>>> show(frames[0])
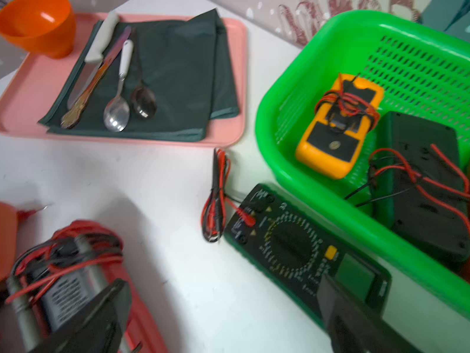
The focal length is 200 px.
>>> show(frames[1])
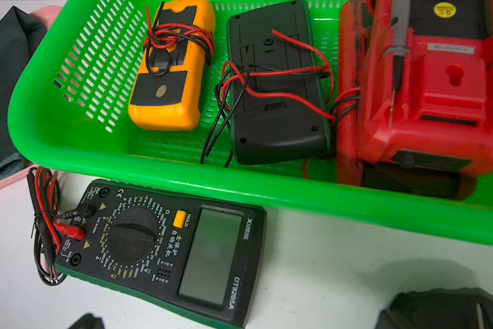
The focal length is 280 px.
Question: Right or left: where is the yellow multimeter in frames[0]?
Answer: right

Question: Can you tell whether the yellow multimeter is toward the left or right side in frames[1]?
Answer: left

